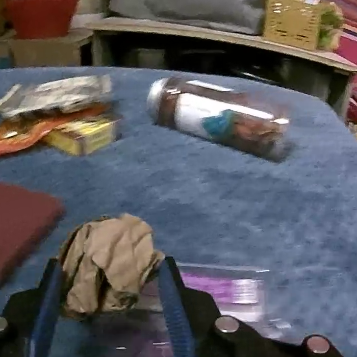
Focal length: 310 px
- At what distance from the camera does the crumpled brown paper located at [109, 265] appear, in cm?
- roughly 11.1 cm
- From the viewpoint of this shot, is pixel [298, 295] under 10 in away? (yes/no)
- yes
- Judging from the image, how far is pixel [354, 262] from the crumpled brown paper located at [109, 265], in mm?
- roughly 183 mm
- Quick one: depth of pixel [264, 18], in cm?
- roughly 78.5 cm
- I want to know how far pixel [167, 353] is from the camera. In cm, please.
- roughly 13.0 cm
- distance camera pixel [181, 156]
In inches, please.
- roughly 11.7 in
